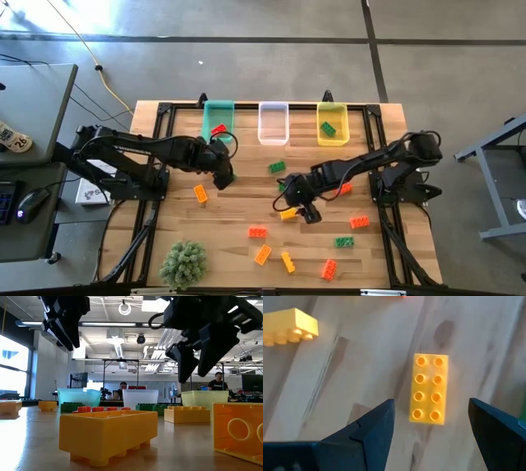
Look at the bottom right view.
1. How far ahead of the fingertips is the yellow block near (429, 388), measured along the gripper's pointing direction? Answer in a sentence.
The remaining forward travel before the fingers are even with the yellow block near (429, 388) is 2.0 inches.
